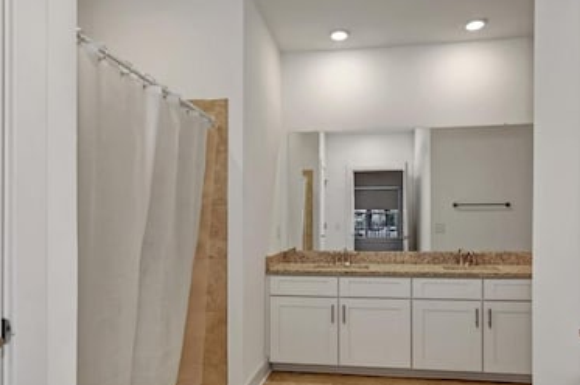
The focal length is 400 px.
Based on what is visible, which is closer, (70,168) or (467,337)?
(70,168)

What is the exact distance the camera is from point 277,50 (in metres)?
3.52

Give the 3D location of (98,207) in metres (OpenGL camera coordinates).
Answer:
(-0.65, -0.06, -1.43)

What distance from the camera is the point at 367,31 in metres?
3.24

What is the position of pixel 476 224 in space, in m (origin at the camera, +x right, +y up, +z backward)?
(1.53, -0.27, -3.19)

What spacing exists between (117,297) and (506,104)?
3149mm

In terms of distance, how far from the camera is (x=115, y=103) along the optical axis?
155 cm

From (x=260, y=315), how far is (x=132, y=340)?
1391mm

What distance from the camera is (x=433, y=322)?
2.78 meters

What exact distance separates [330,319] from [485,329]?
1118mm

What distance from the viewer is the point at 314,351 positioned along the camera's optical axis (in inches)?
114

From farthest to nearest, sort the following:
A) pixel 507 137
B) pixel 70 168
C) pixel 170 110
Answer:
pixel 507 137, pixel 170 110, pixel 70 168

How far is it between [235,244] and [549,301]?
1.70 meters

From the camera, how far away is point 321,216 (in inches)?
139

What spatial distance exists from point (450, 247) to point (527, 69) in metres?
1.53

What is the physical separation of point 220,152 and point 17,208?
1.64m

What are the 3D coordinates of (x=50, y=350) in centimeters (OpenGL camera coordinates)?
(-61, -41, -104)

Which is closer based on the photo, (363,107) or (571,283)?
(571,283)

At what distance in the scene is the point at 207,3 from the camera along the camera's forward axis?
107 inches

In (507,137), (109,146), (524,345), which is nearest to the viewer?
(109,146)

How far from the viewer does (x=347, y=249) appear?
3.47 metres

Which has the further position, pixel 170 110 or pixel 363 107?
pixel 363 107

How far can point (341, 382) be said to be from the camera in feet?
9.13
